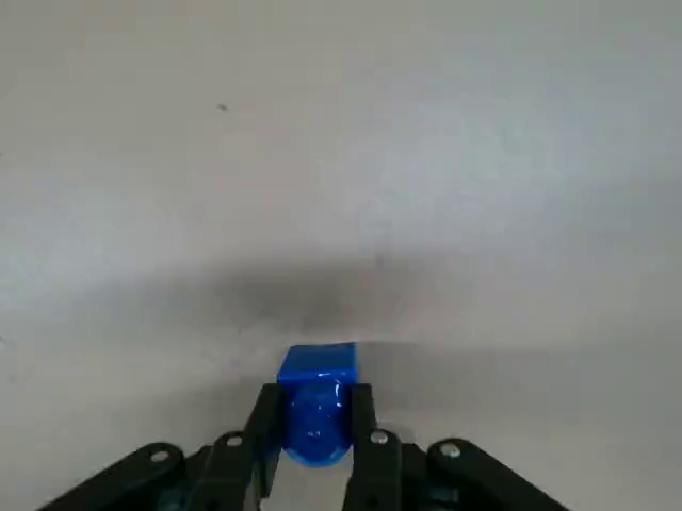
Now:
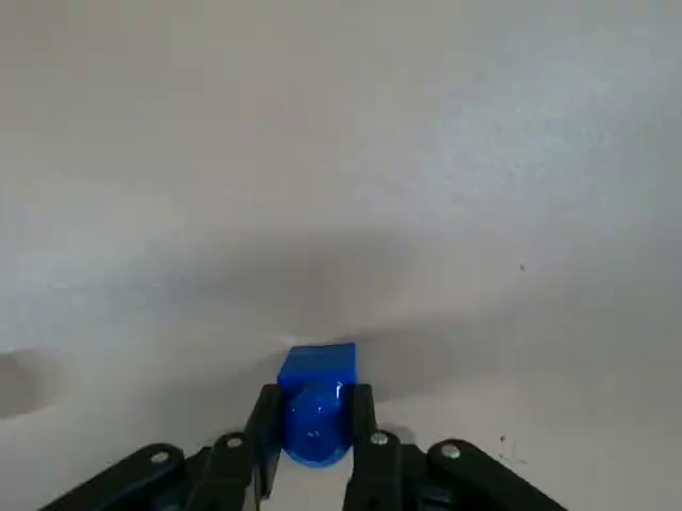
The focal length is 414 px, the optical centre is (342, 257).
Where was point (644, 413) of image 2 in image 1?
[124, 310]
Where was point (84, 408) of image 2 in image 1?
out of view
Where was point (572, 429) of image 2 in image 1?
[62, 319]
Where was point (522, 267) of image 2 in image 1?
[22, 159]
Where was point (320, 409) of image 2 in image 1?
moved
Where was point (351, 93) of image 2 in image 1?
out of view
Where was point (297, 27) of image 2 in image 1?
out of view
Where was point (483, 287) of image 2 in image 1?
out of view
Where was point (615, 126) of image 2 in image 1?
[104, 32]
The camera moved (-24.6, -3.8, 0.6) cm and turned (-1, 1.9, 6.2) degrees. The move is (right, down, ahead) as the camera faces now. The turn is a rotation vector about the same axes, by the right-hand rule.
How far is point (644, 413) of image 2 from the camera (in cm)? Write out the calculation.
In image 1: (124, 310)
Lens distortion: small
Corrected for the turn = (124, 310) rotated by (1, -1.9, -6.2) degrees = (114, 328)
Disparity in x = 114 - 644 = -530 px
Pixels from centre = 114 - 342 = -228 px
Depth = (focal length · move right - pixels from centre · move ahead) / disparity = (414 · (-24.6) - (-228) · 0.6) / (-530) = (-10184.4 - (-136.8)) / (-530) = -10047.6 / (-530) = 19.0 cm
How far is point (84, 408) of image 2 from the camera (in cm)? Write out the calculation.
In image 1: out of view, so can't triangulate
Depth ≈ 20.1 cm
